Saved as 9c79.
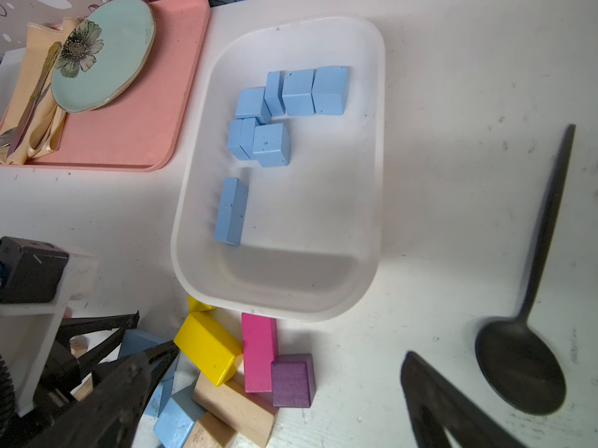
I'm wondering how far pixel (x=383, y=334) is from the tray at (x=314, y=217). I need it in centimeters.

11.1 cm

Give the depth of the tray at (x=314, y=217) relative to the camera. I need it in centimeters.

25.0 cm

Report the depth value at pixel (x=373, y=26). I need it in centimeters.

21.6 cm

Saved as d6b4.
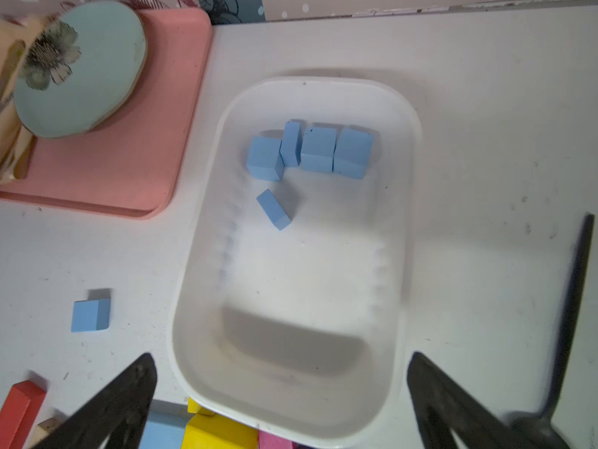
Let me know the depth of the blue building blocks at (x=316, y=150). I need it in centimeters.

23.3 cm

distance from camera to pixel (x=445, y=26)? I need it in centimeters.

28.2 cm

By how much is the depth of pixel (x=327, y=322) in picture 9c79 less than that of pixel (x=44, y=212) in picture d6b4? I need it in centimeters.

6.7 cm

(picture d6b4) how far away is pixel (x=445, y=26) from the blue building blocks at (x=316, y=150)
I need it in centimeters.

20.3 cm

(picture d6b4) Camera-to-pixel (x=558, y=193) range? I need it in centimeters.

23.3 cm

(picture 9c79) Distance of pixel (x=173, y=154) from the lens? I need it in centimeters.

30.9 cm

